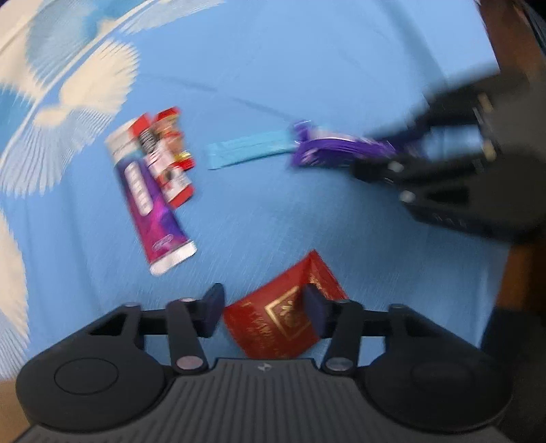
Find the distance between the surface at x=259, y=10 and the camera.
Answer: 0.238 m
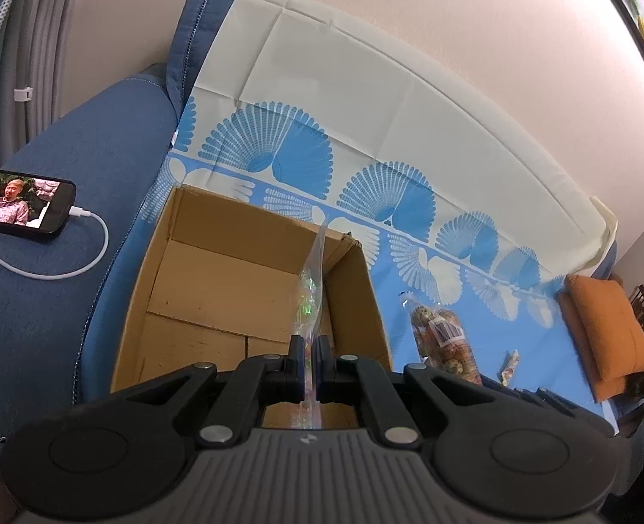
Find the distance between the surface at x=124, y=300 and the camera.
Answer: 0.356 m
